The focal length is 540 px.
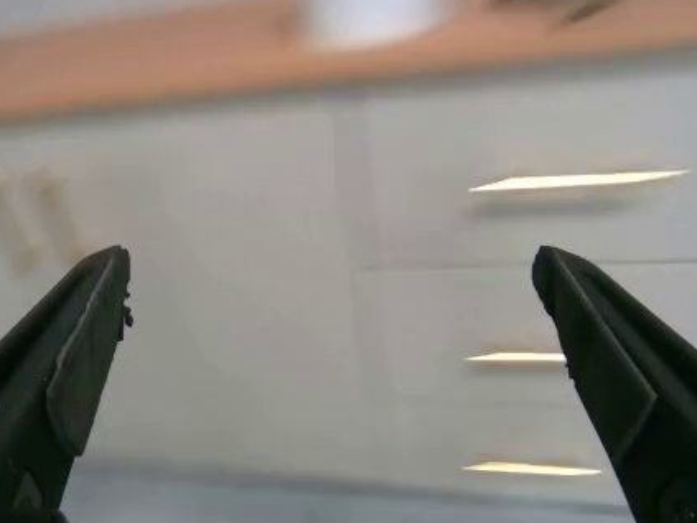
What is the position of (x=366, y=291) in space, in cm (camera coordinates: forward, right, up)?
(67.8, 2.1, -3.7)

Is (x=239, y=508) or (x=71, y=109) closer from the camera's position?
(x=71, y=109)

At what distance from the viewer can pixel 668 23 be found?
0.483 m

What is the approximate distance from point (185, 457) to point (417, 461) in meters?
0.405

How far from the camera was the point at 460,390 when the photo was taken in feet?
2.473

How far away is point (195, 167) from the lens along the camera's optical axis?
23.89 inches

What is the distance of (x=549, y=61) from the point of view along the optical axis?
0.512 m

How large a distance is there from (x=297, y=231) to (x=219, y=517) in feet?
2.127

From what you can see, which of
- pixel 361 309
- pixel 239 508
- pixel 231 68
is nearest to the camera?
pixel 231 68

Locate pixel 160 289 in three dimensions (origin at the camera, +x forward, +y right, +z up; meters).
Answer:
(0.716, -0.253, -0.038)

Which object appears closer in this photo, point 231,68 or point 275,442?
point 231,68

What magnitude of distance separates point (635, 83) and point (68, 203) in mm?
626

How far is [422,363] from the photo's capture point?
73.4 cm

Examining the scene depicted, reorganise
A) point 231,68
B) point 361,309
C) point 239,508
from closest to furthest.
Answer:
point 231,68 < point 361,309 < point 239,508

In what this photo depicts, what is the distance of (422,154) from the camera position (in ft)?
1.881

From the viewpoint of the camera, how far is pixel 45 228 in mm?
679

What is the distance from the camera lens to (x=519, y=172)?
0.574 meters

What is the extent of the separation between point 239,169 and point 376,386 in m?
0.363

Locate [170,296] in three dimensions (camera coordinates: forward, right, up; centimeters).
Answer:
(72.0, -24.1, -4.7)

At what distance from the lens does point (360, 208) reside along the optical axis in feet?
2.020

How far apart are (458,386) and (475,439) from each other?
11.4cm

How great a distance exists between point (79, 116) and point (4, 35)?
71.8cm
